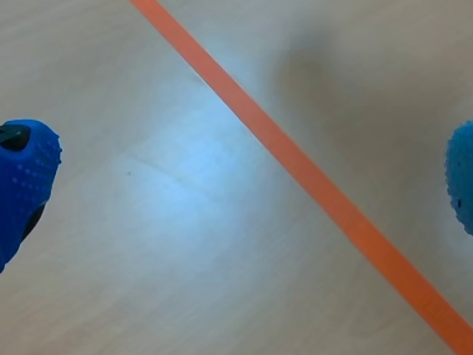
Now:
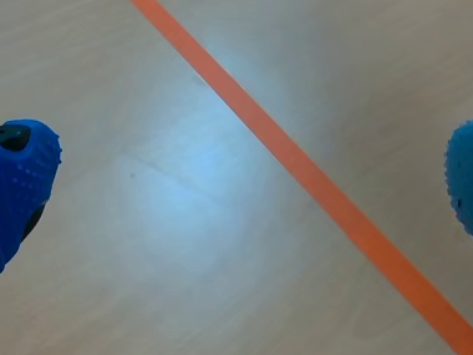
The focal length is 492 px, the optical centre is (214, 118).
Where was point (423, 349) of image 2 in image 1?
[420, 347]
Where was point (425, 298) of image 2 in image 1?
[422, 296]
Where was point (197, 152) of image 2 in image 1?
[194, 150]
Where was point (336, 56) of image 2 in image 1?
[334, 55]
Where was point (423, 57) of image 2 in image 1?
[421, 56]
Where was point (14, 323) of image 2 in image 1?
[11, 321]
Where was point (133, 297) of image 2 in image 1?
[131, 295]
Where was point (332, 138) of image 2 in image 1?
[330, 137]
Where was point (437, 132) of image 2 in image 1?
[434, 131]
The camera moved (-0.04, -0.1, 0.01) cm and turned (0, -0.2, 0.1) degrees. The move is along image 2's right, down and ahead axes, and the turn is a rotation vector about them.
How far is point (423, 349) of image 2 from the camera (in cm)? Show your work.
Same point in image 1: (420, 347)
Lens distortion: small
Corrected for the turn = (420, 347) rotated by (0, 0.2, -0.1) degrees = (422, 347)
Disparity in y = 347 - 349 = -2 px, too small to triangulate
Estimated depth ≈ 28.0 cm
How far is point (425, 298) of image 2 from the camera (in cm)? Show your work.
Same point in image 1: (422, 296)
Lens distortion: small
Corrected for the turn = (422, 296) rotated by (0, 0.2, -0.1) degrees = (424, 296)
Disparity in y = 296 - 298 = -2 px, too small to triangulate
Estimated depth ≈ 29.6 cm
